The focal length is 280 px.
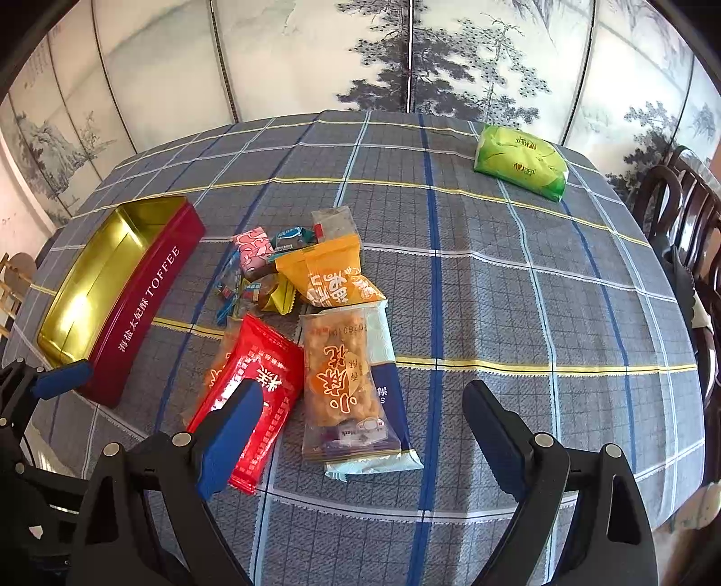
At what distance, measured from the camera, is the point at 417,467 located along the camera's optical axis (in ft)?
0.49

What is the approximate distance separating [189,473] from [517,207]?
37.5cm

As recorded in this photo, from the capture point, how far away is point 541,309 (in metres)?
0.21

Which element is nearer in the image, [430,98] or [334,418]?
[334,418]

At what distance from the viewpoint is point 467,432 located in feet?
0.54

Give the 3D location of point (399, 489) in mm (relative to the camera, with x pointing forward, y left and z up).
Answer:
(148, -24, -118)

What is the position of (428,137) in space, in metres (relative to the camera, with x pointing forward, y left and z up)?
(0.392, -0.111, 0.281)

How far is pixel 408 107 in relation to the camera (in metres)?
0.56

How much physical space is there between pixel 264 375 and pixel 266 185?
0.867 ft

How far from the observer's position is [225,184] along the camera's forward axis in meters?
0.34

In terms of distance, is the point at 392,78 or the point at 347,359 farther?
the point at 392,78

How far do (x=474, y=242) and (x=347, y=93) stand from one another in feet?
1.88

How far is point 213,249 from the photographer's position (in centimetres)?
26.5

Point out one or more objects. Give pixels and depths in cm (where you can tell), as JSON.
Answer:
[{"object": "checked tablecloth", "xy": [496, 293], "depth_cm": 22.5}, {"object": "red packet", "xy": [282, 369], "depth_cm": 17.3}, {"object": "green tissue pack", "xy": [523, 167], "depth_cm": 28.5}, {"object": "orange packet", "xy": [329, 275], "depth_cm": 19.1}, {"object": "painted folding screen", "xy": [406, 59]}]

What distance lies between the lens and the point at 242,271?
22.1cm

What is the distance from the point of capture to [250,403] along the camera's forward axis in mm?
96

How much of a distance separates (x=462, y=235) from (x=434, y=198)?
0.06 m

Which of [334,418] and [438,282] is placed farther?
[438,282]
